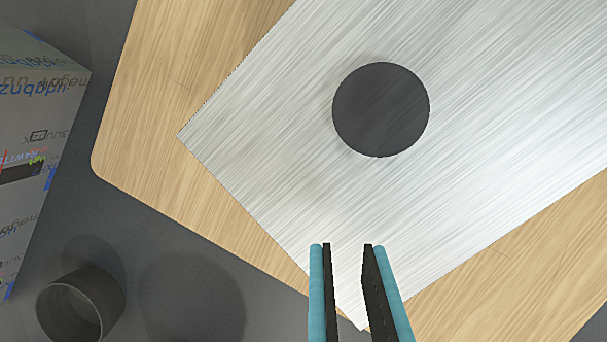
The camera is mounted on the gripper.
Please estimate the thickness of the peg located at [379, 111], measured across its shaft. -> 34 millimeters
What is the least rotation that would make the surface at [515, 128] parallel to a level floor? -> 0 degrees
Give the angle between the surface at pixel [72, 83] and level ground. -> 90 degrees
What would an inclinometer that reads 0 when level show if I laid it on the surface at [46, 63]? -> 90 degrees
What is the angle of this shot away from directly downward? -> 19 degrees
